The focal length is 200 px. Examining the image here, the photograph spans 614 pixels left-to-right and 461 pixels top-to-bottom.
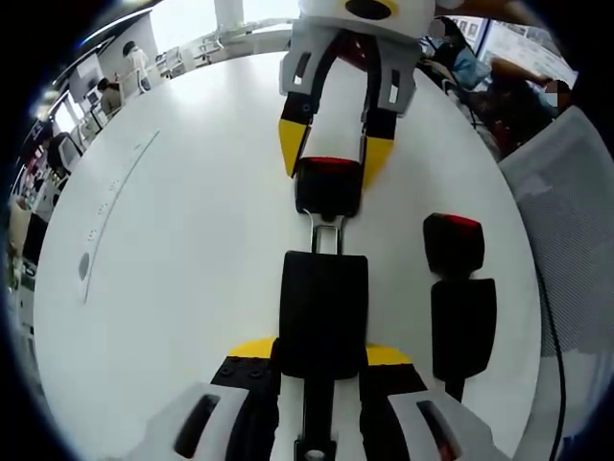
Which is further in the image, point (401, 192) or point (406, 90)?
point (401, 192)

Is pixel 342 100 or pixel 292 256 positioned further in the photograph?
pixel 342 100

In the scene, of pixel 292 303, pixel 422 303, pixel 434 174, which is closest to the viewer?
pixel 292 303

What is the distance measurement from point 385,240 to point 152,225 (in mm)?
219

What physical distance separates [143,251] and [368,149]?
0.723ft

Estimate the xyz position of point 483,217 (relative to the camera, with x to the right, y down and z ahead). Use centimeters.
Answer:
(18.5, -3.1, 16.8)

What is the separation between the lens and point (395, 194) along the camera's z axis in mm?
171

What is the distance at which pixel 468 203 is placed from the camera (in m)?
0.174

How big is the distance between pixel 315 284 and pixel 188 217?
0.440 feet

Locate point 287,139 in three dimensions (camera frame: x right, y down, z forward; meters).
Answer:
(-0.022, -0.080, 0.138)

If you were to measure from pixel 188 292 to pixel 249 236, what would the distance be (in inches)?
2.64

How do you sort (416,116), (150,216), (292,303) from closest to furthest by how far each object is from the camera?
(292,303)
(150,216)
(416,116)

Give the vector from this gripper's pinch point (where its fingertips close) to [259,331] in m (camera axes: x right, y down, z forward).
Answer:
(-0.042, 0.000, 0.009)

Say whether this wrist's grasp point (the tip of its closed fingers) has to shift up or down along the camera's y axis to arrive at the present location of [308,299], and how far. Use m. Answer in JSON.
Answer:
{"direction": "up", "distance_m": 0.030}

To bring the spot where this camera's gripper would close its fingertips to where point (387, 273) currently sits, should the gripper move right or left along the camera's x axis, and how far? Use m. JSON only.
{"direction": "right", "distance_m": 0.049}

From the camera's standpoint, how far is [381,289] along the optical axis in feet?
0.454

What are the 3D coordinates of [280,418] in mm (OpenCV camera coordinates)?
(-25, 118, 100)

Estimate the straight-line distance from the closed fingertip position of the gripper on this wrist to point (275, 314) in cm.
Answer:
3.6

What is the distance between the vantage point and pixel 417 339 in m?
0.124

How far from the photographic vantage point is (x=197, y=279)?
0.136m

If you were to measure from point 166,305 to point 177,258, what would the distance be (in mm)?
41

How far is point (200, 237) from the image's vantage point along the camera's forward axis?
15.0 centimetres

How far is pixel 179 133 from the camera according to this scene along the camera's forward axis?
8.26 inches

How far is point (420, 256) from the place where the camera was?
0.488 ft

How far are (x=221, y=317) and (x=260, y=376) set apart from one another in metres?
0.075

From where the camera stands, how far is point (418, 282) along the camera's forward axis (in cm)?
14.0
